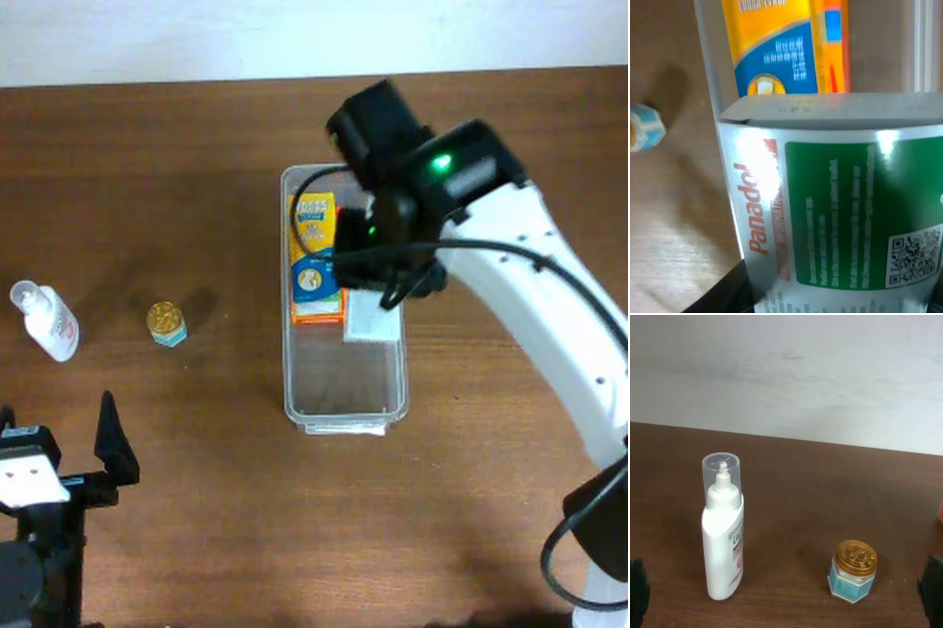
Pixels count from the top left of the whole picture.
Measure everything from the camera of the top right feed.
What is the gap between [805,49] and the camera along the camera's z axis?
17.3cm

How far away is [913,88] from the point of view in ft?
0.775

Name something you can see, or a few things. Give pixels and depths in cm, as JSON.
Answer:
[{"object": "container", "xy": [926, 43], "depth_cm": 22.3}]

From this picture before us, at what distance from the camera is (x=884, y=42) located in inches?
9.21

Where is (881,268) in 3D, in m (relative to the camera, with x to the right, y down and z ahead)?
(0.022, 0.026, 0.064)

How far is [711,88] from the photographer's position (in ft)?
0.986

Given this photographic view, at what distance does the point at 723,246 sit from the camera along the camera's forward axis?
35.2cm

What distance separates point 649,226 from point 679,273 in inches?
2.82

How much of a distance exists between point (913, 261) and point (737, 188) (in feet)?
0.144

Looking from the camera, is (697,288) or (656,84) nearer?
(656,84)

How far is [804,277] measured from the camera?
0.227 feet

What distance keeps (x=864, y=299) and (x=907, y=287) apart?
0.036 ft

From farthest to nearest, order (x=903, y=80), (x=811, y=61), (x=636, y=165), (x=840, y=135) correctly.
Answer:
(x=636, y=165) → (x=903, y=80) → (x=811, y=61) → (x=840, y=135)

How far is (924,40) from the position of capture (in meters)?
0.224

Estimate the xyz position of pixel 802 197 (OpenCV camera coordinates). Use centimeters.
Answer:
(0.4, 0.9, 6.0)

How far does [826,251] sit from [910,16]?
0.230 metres

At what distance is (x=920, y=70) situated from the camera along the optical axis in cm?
23.0

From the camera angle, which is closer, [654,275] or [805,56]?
[805,56]
